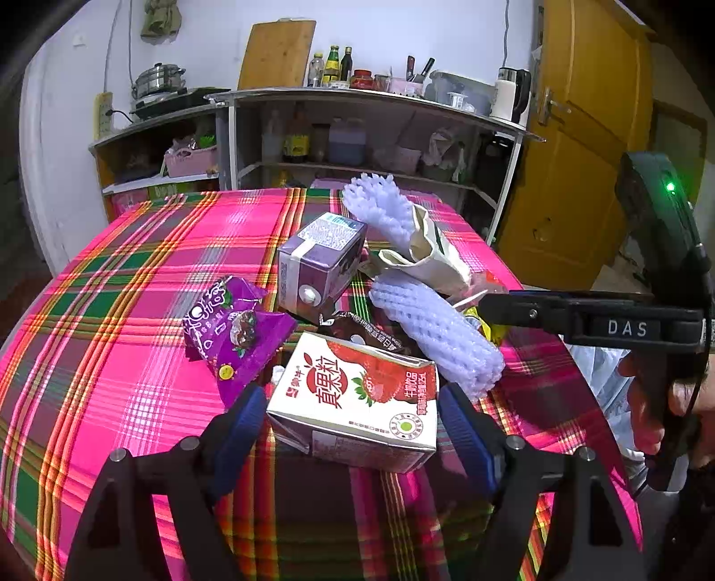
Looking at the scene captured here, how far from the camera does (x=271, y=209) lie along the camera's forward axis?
343 mm

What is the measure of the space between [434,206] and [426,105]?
580mm

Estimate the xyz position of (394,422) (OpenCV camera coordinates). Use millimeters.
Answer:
(17, 46, 109)

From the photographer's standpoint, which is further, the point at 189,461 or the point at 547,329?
the point at 547,329

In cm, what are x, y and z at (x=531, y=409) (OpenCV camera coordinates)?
(12.0, 6.6, 15.0)

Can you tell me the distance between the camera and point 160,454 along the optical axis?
63 millimetres

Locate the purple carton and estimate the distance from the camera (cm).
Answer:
(317, 264), 15.9 cm

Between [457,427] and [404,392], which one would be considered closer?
[457,427]

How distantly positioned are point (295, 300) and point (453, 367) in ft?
0.351

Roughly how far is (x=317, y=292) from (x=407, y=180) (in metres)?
1.153

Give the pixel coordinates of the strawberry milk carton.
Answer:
(358, 393)

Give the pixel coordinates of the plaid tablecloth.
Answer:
[112, 286]

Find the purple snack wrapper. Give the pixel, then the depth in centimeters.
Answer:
(237, 331), 13.4 centimeters

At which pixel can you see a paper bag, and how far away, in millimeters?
(429, 255), 160 millimeters

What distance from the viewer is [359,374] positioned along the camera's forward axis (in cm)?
12.4

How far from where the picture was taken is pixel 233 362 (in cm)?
13.5

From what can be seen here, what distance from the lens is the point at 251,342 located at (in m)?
0.136

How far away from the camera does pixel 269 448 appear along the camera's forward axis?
0.123m

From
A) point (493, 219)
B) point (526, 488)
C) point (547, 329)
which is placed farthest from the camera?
point (493, 219)

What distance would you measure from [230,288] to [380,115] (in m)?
1.277

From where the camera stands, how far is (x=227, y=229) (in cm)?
29.3

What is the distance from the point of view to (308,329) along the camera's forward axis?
0.617 feet
